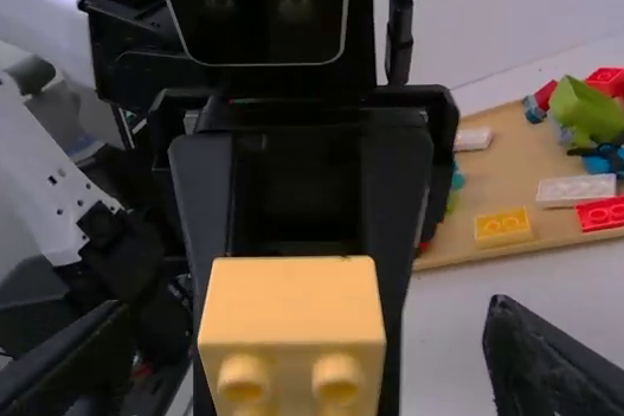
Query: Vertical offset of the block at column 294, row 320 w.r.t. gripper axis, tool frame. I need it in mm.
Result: up by 11mm
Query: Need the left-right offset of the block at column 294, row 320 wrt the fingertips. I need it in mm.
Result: left by 2mm
